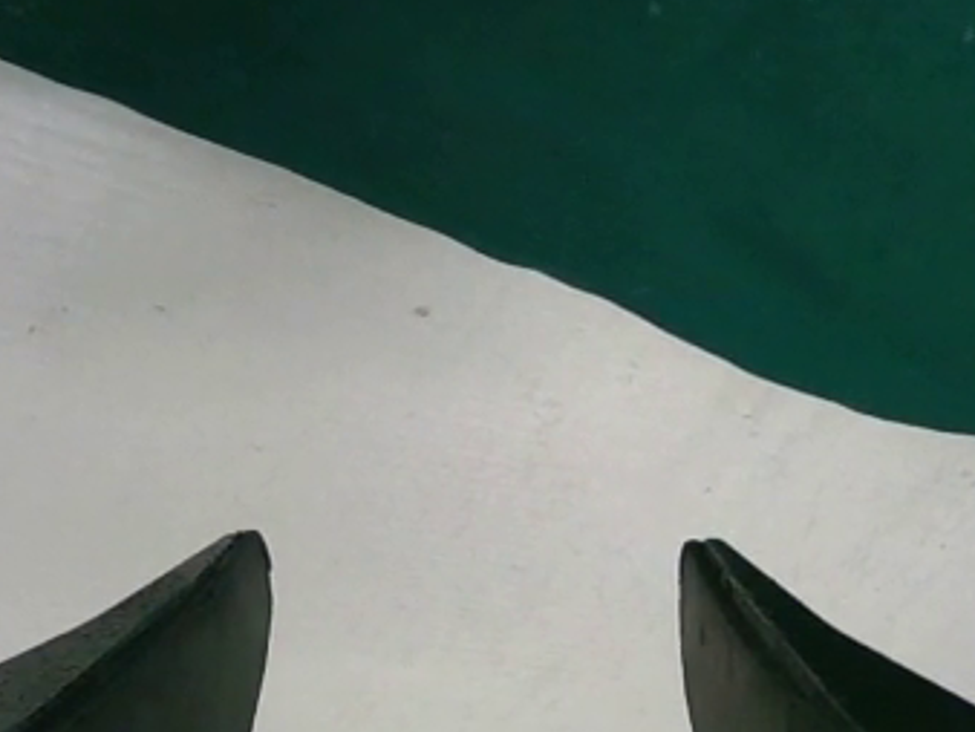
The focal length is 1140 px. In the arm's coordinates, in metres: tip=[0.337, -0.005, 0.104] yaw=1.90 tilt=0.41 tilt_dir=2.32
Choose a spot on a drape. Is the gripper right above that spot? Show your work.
Drape: at (754, 12)
Going straight down, the gripper lands at: (322, 225)
Error right in the picture ≈ 0.076 m
Error up in the picture ≈ 0.036 m
Picture right, in the arm's axes = (cos(yaw), sin(yaw)) = (cos(1.90), sin(1.90)) = (-0.323, 0.946)
Picture up, in the arm's axes = (-sin(yaw), cos(yaw)) = (-0.946, -0.323)
Move = error right × picture right + error up × picture up = 0.076 × (-0.323, 0.946) + 0.036 × (-0.946, -0.323) = (-0.059, 0.060) m
New position = tip + move = (0.337, -0.005) + (-0.059, 0.060) = (0.278, 0.055) m
Length of the move = √((-0.059)² + 0.060²) = 0.084 m
Lined up (within 0.02 m)? 0.084 ≥ 0.02, so no
